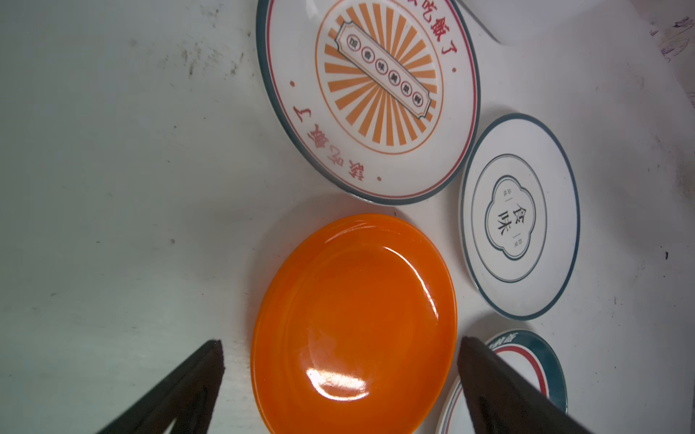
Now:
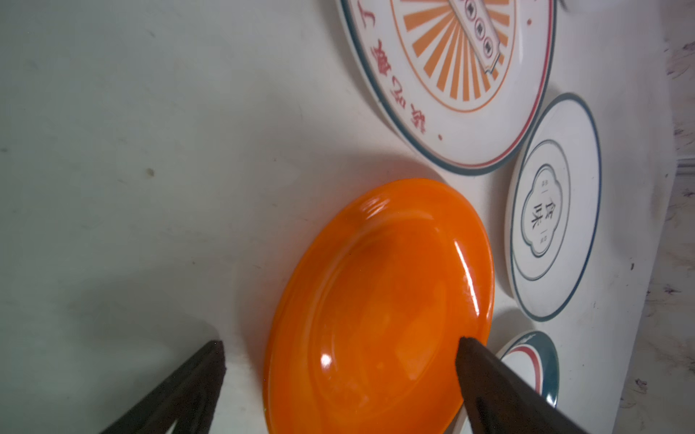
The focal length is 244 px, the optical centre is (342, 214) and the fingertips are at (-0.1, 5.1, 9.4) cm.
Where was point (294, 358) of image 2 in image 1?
[274, 359]
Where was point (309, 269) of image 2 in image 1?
[280, 291]
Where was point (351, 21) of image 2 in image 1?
[286, 123]
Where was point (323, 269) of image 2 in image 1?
[291, 290]
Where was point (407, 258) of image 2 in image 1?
[366, 277]
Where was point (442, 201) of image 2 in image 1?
[389, 230]
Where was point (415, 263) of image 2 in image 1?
[374, 281]
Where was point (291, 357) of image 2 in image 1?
[272, 358]
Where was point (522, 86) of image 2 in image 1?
[456, 120]
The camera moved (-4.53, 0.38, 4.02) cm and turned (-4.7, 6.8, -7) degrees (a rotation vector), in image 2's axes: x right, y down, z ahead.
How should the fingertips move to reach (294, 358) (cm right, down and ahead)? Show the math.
In image 1: (274, 359)
Lens distortion: small
Without the rotation = (274, 359) rotated by (4.7, -6.8, 7) degrees = (229, 328)
Disparity in x = 229 − 294 = -65 px
Pixels from centre = 229 − 342 = -113 px
Depth = (focal length × move right − pixels from centre × move ahead) / disparity = (244 × (-4.53) − (-113) × 4.02) / (-65) = (-1105.32 − (-454.26)) / (-65) = -651.06 / (-65) = 10.0 cm
Right of the camera ≈ -2.0 cm
Down from the camera ≈ 5.5 cm
Offset = (right, down, depth) − fingertips = (-2.0, 5.5, 10.0) − (-0.1, 5.1, 9.4) = (-1.9, 0.4, 0.6) cm
Between the fingers? yes
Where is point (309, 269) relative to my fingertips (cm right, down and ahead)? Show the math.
In image 1: (280, 291)
Lens distortion: small
Without the rotation = (280, 291) rotated by (4.7, -6.8, 7) degrees = (242, 262)
Disparity in x = 242 − 309 = -67 px
Pixels from centre = 242 − 342 = -100 px
Depth = (focal length × move right − pixels from centre × move ahead) / disparity = (244 × (-4.53) − (-100) × 4.02) / (-67) = (-1105.32 − (-402)) / (-67) = -703.32 / (-67) = 10.5 cm
Right of the camera ≈ -1.5 cm
Down from the camera ≈ 2.2 cm
Offset = (right, down, depth) − fingertips = (-1.5, 2.2, 10.5) − (-0.1, 5.1, 9.4) = (-1.4, -2.9, 1.1) cm
Between the fingers? no
